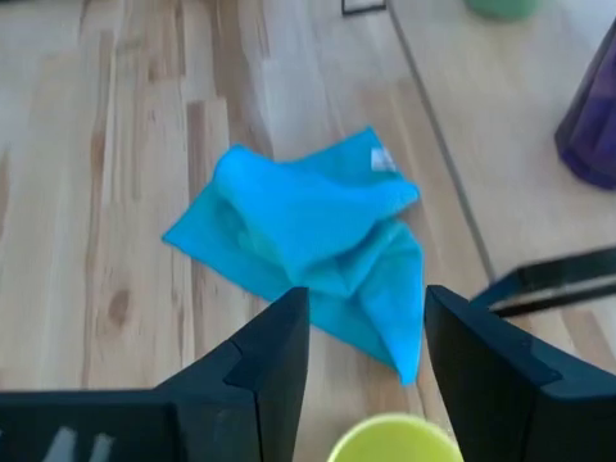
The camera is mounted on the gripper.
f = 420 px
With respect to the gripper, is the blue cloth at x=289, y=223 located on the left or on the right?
Left
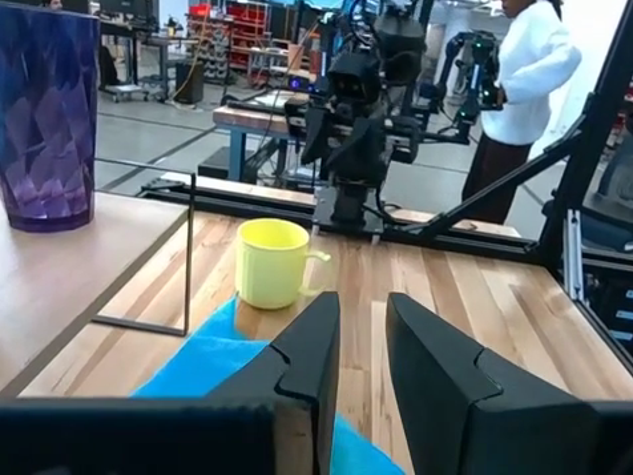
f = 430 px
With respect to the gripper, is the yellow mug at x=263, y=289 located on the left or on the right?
Left
